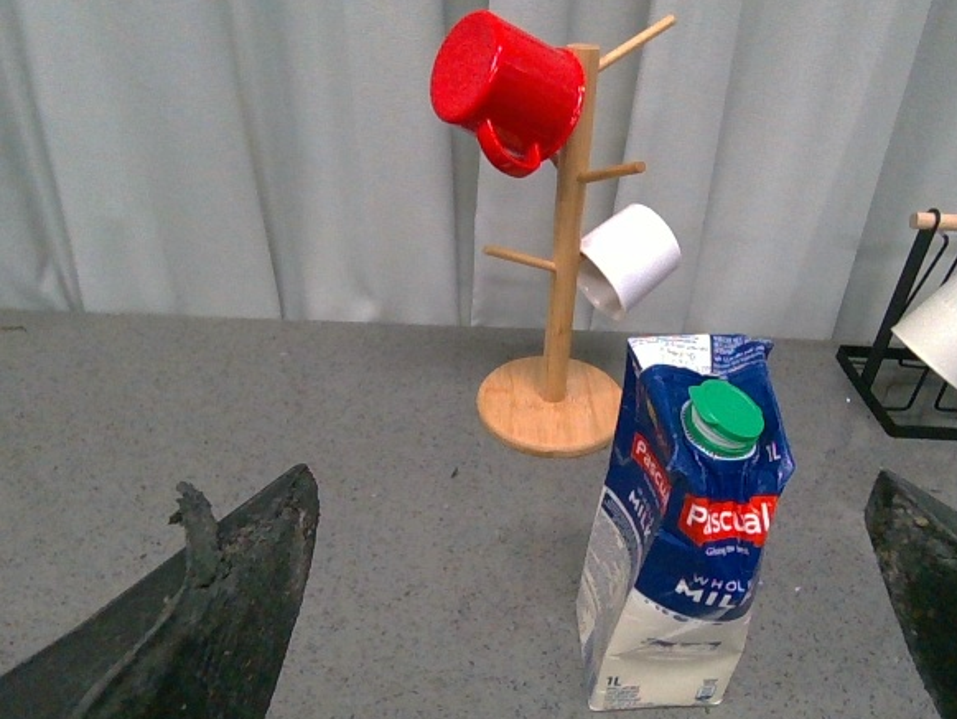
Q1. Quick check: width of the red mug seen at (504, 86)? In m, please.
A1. About 0.094 m across.

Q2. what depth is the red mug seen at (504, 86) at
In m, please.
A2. Estimated at 0.370 m.

